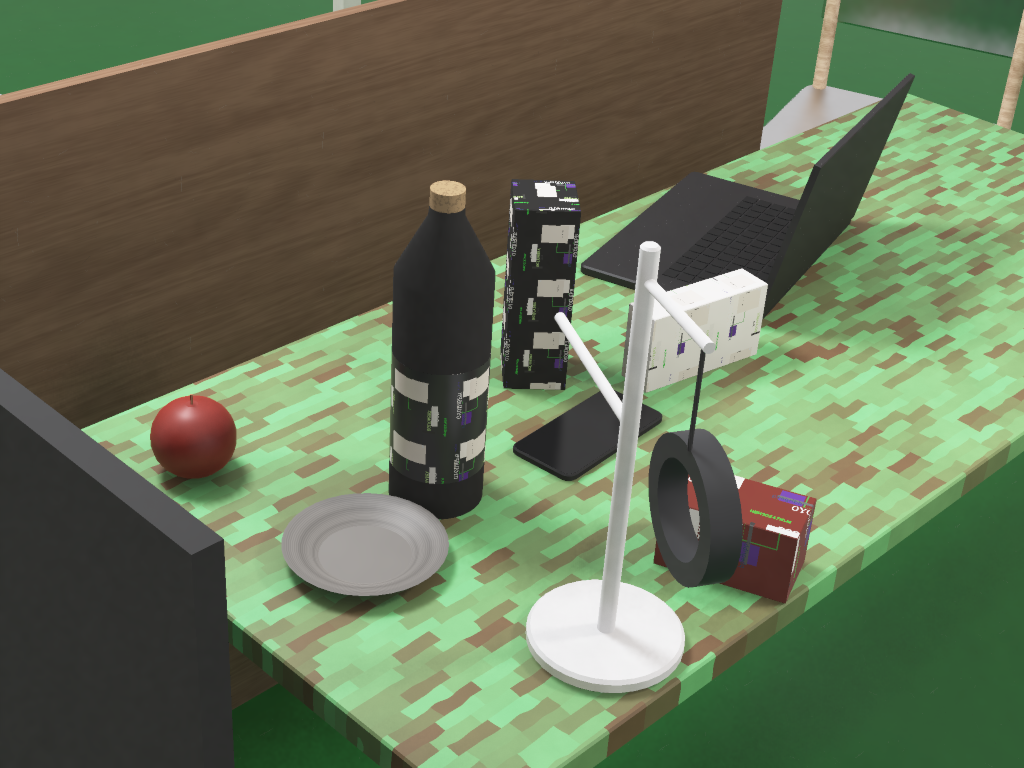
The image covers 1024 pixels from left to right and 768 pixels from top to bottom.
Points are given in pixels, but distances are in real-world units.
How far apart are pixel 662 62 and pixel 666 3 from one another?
0.093m

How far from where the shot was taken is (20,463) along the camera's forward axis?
35.67 inches

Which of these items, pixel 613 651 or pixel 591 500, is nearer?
pixel 613 651

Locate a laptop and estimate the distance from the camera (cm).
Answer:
(752,218), 200.2 cm

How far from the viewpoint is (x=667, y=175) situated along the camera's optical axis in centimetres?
253.3

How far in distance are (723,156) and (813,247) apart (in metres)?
0.785

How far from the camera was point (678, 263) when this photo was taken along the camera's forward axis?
188.7cm

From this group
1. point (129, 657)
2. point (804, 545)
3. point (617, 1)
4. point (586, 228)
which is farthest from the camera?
point (617, 1)

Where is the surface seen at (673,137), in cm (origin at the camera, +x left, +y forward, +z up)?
(-25.4, 250.1, 38.8)

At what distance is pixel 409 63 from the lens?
79.28 inches

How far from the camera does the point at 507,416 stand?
1.605 m

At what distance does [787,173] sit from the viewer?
2160 mm

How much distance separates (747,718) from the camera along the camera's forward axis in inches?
92.23

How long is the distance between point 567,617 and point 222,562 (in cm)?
55.7

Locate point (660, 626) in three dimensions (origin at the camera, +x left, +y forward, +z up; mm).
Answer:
(-123, 1321, -202)

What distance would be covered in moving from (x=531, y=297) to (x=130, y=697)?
0.771 meters

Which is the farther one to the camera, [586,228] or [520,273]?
[586,228]

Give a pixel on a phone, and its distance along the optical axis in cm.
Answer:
(579, 438), 156.4 cm

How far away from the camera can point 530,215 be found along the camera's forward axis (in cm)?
154.4
